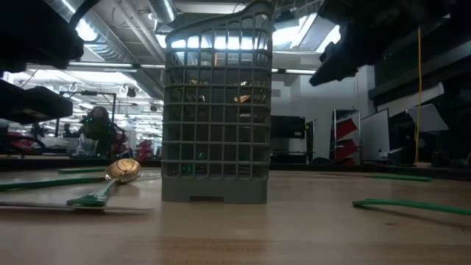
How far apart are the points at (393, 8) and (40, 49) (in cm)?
32.3
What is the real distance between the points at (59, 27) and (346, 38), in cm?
29.8
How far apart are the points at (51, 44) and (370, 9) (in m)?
0.35
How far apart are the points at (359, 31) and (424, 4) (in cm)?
6.5
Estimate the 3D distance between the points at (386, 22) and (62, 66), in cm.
33.0
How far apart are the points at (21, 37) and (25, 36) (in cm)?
0.2
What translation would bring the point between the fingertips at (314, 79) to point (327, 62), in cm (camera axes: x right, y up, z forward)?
1.1, 1.9, -1.7
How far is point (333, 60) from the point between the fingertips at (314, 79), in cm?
3.3
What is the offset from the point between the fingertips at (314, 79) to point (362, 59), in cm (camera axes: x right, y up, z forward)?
5.1, 1.9, -2.6
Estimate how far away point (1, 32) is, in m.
0.15
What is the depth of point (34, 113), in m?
0.24
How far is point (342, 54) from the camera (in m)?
0.31
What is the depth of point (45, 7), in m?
0.16
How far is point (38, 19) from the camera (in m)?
0.16
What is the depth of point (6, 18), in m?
0.15
